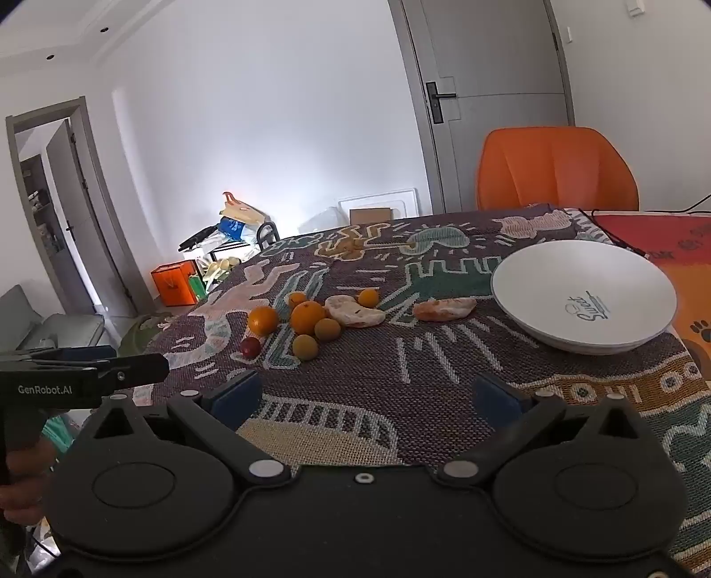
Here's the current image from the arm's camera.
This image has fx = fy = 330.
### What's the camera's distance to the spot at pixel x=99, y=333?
124.0 centimeters.

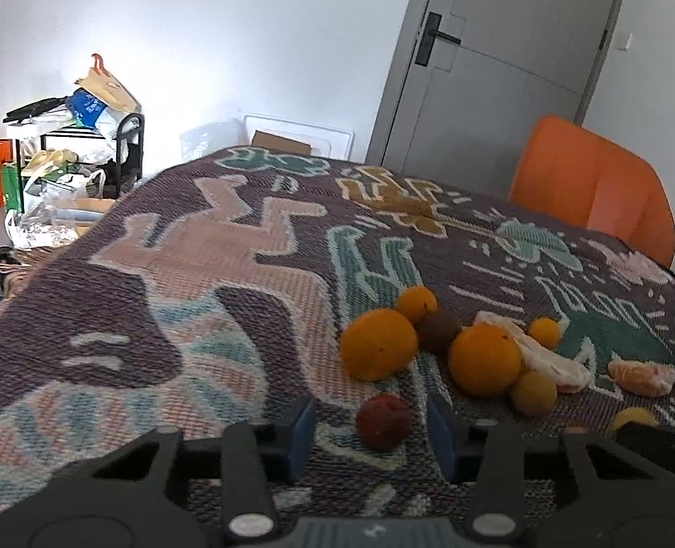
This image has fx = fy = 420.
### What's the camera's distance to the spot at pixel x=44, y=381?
15.6 centimeters.

